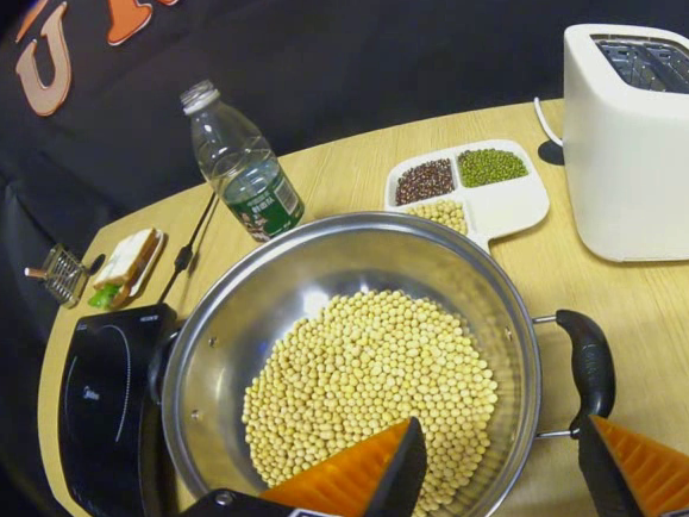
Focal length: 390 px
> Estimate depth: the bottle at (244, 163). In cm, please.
approximately 30.2cm
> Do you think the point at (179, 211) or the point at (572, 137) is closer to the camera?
the point at (572, 137)
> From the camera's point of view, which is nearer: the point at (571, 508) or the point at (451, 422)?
the point at (571, 508)
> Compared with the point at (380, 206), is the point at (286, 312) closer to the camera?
yes
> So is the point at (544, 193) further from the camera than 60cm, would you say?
no
